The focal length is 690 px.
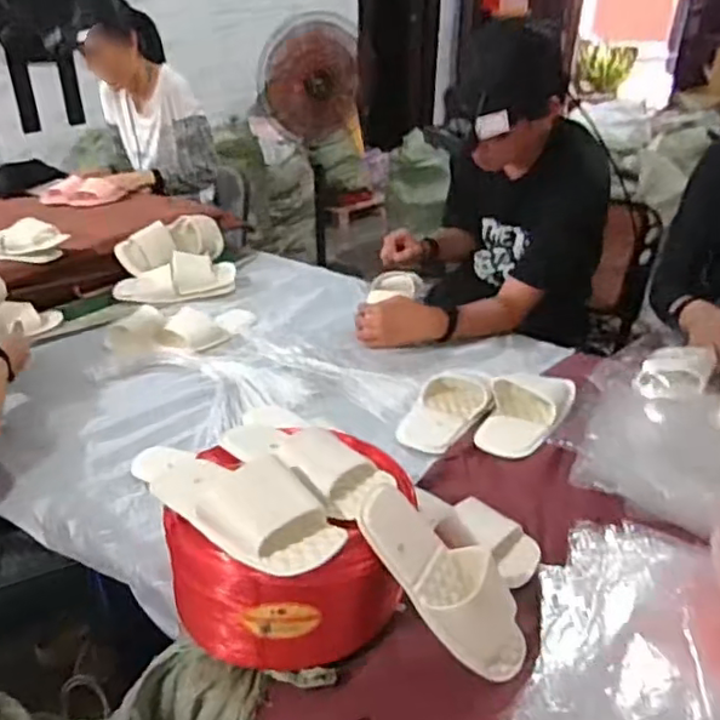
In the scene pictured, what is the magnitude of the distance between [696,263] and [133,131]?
1867 millimetres

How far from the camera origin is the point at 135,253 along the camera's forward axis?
1756 mm

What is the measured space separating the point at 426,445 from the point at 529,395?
24.4 centimetres

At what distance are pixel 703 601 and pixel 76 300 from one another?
1458 millimetres

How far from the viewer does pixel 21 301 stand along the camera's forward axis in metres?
1.51

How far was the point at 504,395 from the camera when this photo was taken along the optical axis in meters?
1.24

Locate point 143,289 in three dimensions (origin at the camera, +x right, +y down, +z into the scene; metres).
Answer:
(-0.528, -0.164, 1.661)

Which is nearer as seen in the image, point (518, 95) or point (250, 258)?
point (518, 95)

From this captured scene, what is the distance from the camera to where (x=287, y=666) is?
0.65 meters

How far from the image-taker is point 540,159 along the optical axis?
1.74 metres

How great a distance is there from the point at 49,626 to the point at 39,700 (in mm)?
174

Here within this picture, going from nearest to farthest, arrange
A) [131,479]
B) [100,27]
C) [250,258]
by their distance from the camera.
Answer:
[131,479]
[250,258]
[100,27]

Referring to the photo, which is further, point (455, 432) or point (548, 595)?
point (455, 432)

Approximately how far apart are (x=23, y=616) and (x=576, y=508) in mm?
1279

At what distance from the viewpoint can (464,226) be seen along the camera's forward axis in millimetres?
2000

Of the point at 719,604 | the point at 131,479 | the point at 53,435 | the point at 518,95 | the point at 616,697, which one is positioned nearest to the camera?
the point at 616,697

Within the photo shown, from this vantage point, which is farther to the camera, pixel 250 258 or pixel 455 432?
pixel 250 258

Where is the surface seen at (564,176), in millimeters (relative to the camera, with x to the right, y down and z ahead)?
(473, -419, 1769)

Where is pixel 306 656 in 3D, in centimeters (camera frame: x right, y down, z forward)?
(-5.5, 29.8, 65.5)

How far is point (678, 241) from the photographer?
5.619ft

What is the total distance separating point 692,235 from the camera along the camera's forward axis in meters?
1.67

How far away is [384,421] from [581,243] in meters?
0.99

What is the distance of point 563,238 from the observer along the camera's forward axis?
1.87 meters
